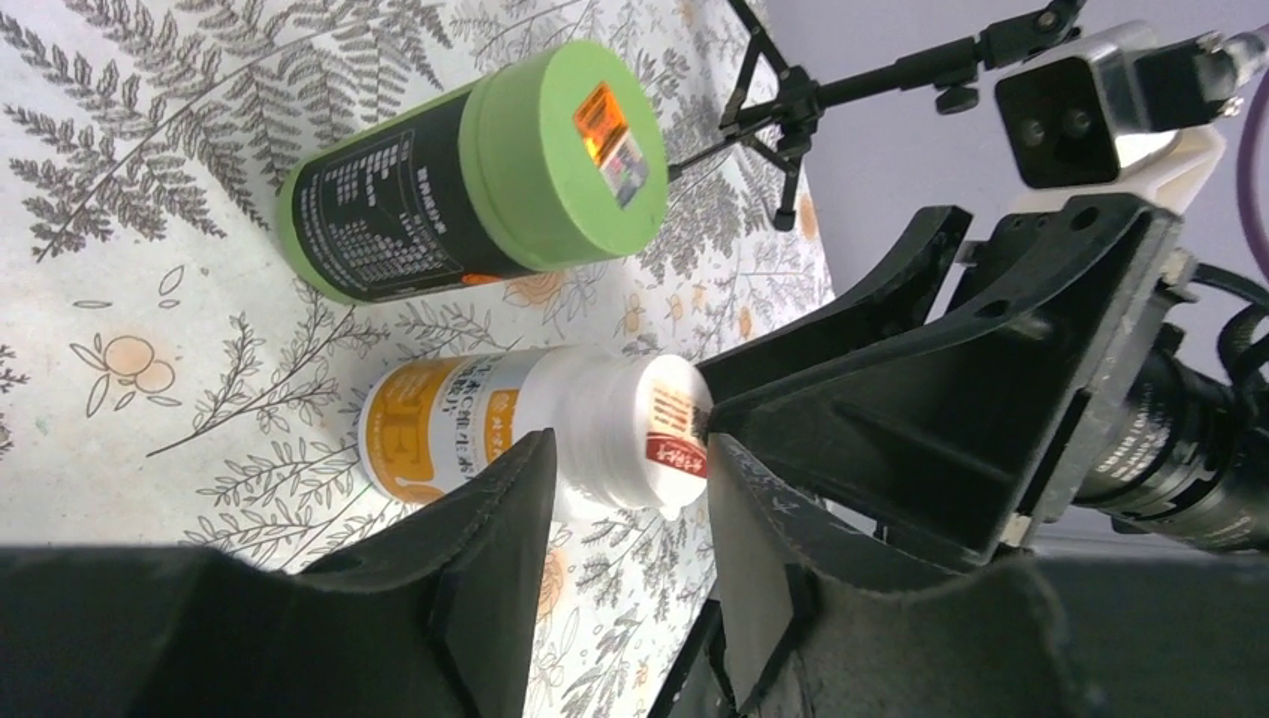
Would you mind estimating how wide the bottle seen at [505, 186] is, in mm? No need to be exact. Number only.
45
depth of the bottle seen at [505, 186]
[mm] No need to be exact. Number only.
137
